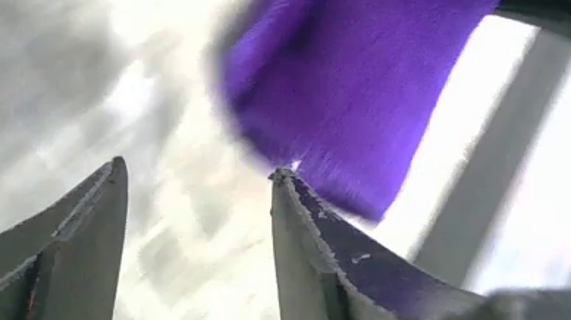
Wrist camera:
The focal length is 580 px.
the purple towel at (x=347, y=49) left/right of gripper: right
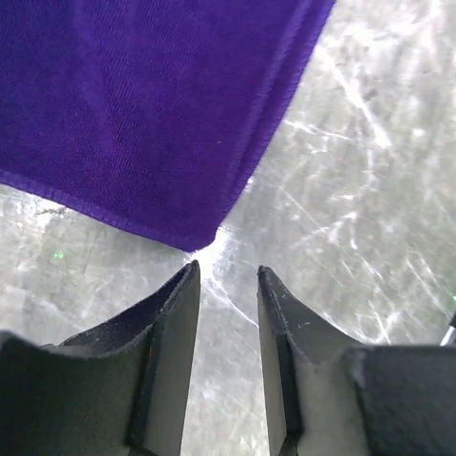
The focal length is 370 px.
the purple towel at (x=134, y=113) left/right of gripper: left
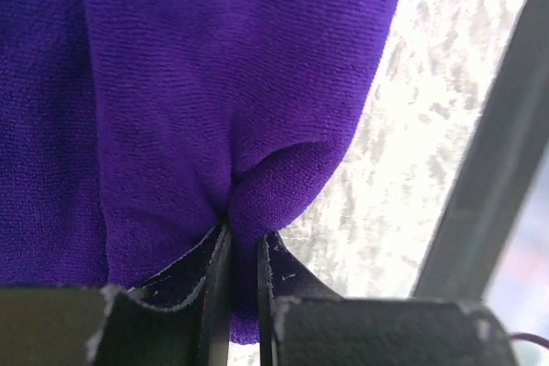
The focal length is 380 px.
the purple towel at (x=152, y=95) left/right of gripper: left
